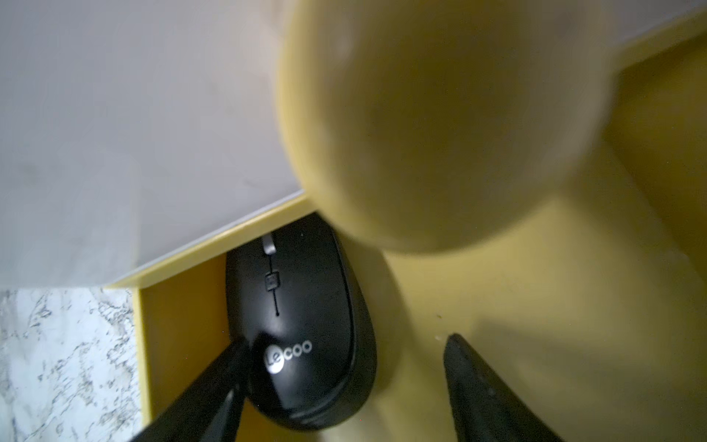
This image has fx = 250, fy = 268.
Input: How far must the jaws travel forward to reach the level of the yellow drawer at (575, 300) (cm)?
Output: 1.4 cm
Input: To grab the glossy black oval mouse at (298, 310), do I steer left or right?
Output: left
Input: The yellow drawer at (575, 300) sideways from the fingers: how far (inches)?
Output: 3.7 in to the right
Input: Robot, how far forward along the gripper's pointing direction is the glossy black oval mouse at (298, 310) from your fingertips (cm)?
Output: 0.8 cm
